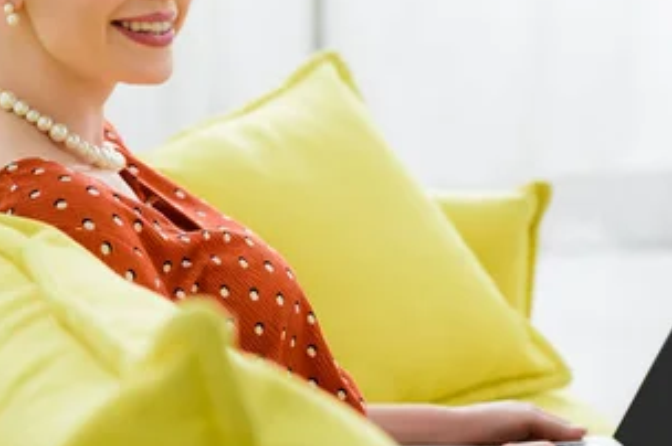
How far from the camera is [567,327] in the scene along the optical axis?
3.48 metres

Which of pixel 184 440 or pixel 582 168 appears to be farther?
pixel 582 168

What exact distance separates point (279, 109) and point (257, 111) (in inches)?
1.1

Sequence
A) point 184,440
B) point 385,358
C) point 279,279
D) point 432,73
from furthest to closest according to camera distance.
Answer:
point 432,73 → point 385,358 → point 279,279 → point 184,440

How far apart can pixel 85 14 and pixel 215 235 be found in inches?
8.7

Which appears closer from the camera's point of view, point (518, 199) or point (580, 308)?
point (518, 199)

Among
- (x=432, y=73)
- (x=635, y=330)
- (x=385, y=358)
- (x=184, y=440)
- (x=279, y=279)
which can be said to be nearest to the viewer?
(x=184, y=440)

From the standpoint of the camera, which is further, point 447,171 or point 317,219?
point 447,171

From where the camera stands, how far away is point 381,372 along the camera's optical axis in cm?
202

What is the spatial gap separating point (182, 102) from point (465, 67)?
0.67 metres

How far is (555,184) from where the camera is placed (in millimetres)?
4239

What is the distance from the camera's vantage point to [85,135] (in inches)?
62.2

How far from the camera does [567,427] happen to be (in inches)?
67.6

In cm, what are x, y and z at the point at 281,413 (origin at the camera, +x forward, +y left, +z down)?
(73, 2, 8)

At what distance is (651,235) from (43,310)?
342cm

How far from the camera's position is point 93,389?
82 cm

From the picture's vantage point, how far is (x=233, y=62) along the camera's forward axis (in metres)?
4.04

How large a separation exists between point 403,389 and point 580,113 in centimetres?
230

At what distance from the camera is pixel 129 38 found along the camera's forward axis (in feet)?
5.03

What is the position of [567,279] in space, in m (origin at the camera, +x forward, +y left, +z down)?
(3.93, -0.50, 0.12)

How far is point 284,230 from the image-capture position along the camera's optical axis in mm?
2024

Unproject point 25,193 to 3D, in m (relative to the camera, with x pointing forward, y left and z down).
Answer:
(1.36, 0.23, -0.02)

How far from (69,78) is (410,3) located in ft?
8.60
